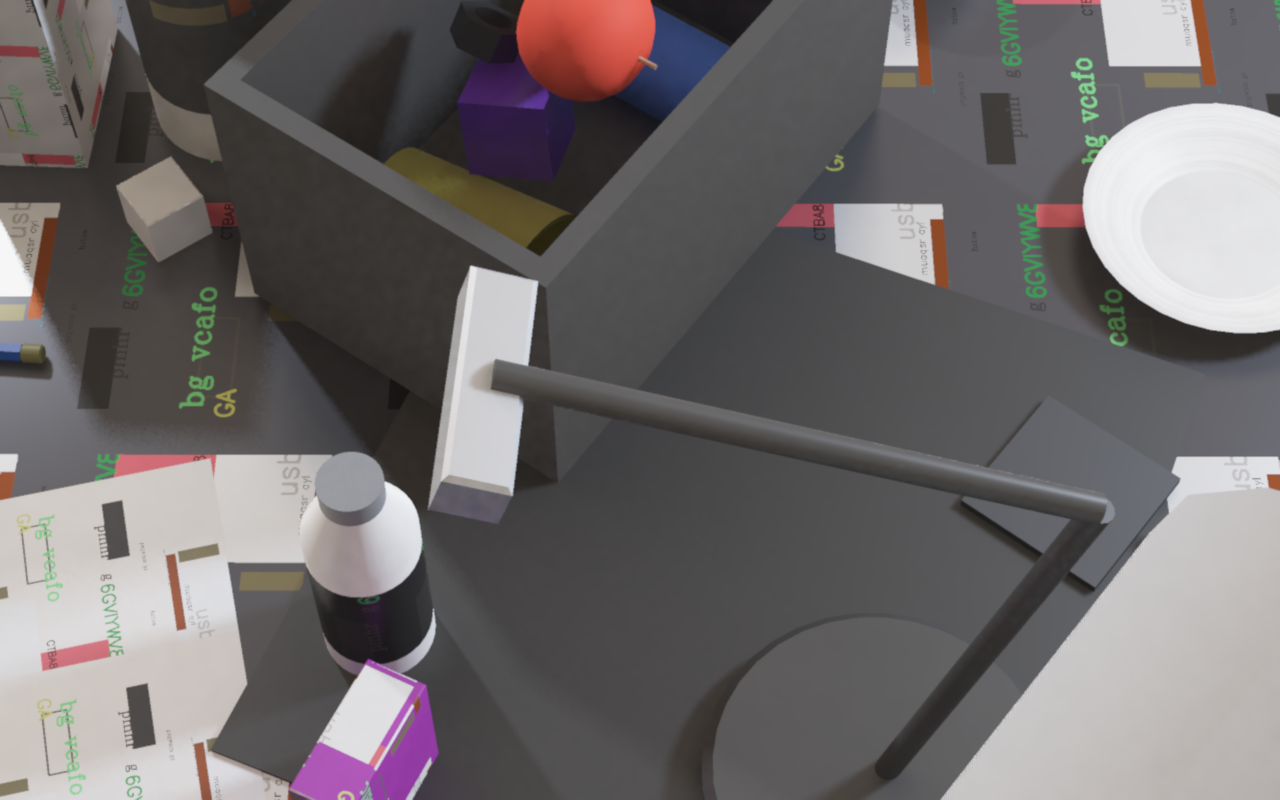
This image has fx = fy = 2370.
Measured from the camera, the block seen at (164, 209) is 48.9 in away.
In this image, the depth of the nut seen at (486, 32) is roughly 46.4 in.
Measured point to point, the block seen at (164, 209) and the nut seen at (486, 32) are 7.9 in apart.
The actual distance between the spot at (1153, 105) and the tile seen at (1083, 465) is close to 9.7 in.
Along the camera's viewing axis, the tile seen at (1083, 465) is 46.7 in out.
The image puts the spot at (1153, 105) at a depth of 52.0 in.
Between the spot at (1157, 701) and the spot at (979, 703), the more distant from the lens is the spot at (979, 703).
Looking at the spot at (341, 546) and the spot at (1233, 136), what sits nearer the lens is the spot at (341, 546).
